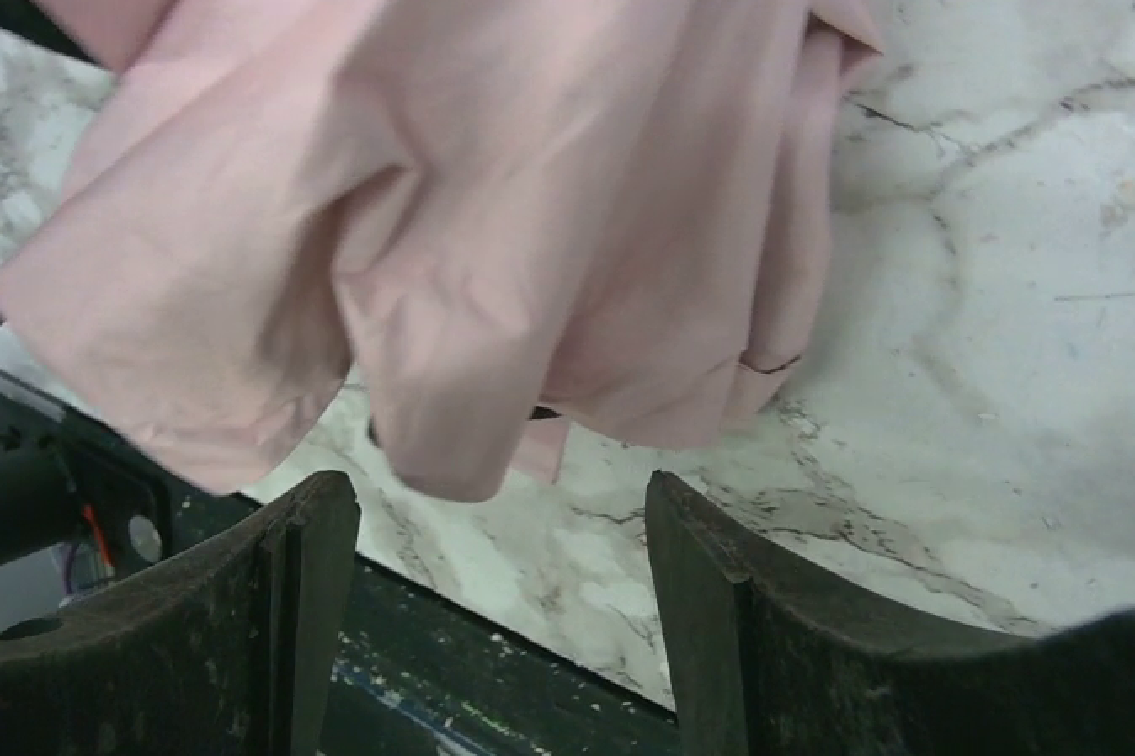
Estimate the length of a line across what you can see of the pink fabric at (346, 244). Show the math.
Real span ≈ 16.2 cm
Edges: (26, 244), (829, 244)
Apparent span = 829 - 26 = 803 px
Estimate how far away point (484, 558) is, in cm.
27.6
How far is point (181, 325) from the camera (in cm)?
12.5
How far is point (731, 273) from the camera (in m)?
0.153
